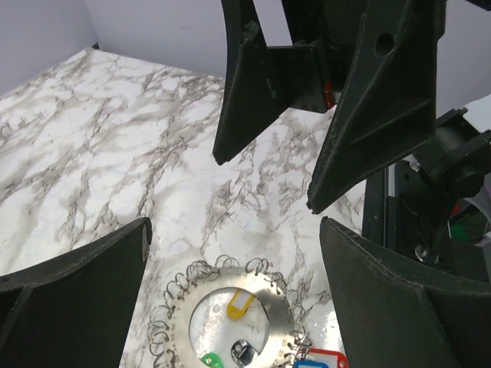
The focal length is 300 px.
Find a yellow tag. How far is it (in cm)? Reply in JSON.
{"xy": [238, 307], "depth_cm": 33.8}
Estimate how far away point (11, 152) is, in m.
0.485
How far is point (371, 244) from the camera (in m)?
0.108
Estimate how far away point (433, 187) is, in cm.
39.4
